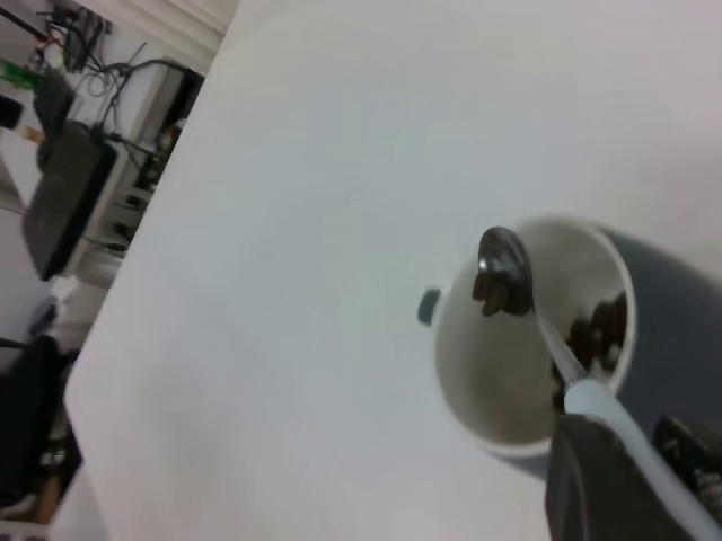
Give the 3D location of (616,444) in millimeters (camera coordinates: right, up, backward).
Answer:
(41, -27, -110)

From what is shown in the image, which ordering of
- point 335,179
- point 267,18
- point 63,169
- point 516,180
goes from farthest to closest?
point 63,169, point 267,18, point 335,179, point 516,180

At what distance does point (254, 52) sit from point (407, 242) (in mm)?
356

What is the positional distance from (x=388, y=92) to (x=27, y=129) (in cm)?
163.8

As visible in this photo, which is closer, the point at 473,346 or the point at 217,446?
the point at 473,346

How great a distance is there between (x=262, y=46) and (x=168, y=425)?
365 millimetres

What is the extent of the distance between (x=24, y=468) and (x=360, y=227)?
6.167 feet

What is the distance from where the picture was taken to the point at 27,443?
6.465 feet

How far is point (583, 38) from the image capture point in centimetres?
35.6

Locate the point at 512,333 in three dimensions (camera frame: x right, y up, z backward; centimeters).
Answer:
(5.7, -2.0, -24.8)

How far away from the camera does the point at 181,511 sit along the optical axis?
0.521m

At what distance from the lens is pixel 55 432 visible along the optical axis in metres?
2.017

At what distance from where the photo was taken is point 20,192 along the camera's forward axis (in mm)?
1695

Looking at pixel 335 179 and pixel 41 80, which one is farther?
pixel 41 80

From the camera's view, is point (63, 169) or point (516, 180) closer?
point (516, 180)

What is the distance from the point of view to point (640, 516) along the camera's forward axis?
9.0 centimetres

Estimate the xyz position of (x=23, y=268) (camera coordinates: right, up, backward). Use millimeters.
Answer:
(-1331, 32, -2779)

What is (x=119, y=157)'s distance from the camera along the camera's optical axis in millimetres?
1182

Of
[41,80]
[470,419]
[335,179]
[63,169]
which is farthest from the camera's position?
[41,80]

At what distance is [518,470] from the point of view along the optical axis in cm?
31.0

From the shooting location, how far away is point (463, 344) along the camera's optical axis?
0.246m

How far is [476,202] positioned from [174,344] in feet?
1.134

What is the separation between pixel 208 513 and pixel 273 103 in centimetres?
34.7
